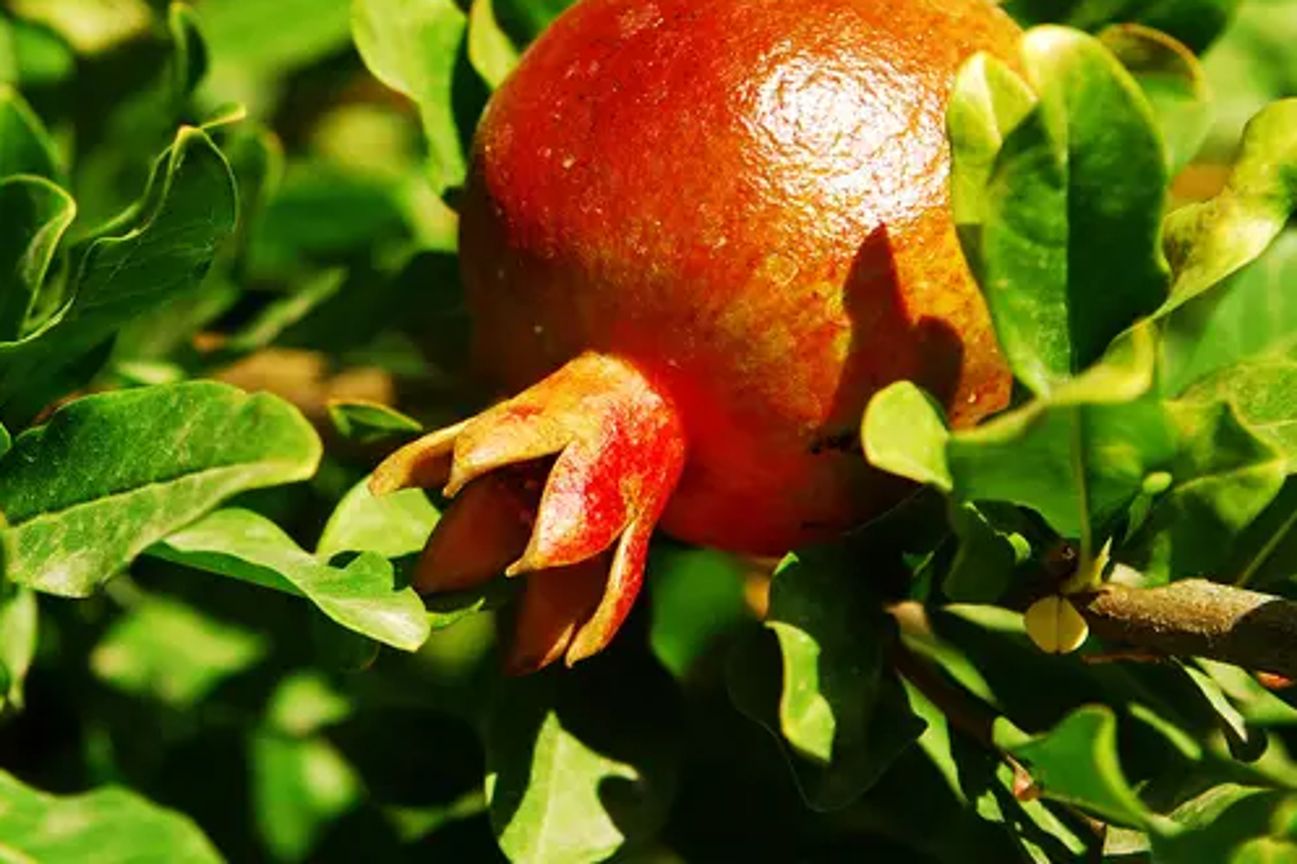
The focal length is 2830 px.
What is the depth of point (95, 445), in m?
0.356
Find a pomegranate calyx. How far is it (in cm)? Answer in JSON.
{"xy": [551, 502], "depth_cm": 34.3}
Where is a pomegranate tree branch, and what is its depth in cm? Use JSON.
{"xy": [1272, 638], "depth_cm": 34.7}
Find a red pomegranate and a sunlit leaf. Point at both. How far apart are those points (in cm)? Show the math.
Red pomegranate: at (705, 272), depth ~ 35.3 cm
Sunlit leaf: at (1073, 212), depth ~ 34.3 cm
Offset across the image ~ 4.5 cm
Depth offset = 35.3 - 34.3 = 1.0 cm
Distance = sqrt(offset across the image**2 + depth offset**2) = sqrt(4.5**2 + 1.0**2) = 4.6 cm
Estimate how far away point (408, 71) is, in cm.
40.8
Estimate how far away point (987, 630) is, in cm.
41.0
